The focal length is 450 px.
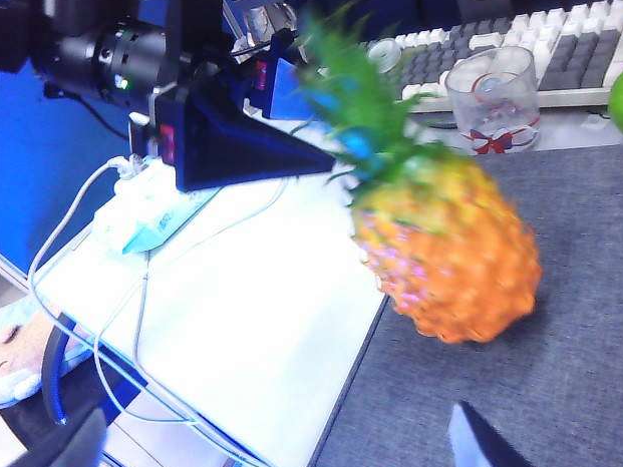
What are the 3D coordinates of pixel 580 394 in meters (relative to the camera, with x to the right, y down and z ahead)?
(0.159, 0.095, 0.268)

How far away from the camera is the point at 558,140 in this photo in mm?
451

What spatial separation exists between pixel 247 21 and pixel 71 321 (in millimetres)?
521

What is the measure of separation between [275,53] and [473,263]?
192mm

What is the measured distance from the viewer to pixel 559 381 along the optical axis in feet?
0.913

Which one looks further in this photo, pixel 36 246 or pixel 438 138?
pixel 36 246

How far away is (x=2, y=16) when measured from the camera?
0.846ft

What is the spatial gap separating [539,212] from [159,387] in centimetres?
38.1

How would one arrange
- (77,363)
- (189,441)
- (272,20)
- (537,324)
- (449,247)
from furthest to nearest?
(189,441) > (77,363) > (272,20) > (537,324) > (449,247)

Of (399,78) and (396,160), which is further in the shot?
(399,78)

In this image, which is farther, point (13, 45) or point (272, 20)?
point (272, 20)

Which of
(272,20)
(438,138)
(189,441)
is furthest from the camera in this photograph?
(189,441)

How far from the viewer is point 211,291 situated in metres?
0.519

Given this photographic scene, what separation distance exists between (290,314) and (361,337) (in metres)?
0.084

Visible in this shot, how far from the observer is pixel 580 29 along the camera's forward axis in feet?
1.596

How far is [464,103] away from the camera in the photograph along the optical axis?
0.440m

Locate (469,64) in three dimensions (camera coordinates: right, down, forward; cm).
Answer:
(17.0, -18.3, 49.1)

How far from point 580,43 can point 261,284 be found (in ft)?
1.376

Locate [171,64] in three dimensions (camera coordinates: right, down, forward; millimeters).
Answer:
(-80, -97, 264)

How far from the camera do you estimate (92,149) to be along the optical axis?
77.5 cm

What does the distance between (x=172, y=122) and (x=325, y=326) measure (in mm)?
242

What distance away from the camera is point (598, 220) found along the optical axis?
0.341 meters

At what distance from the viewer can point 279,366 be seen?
0.400 metres
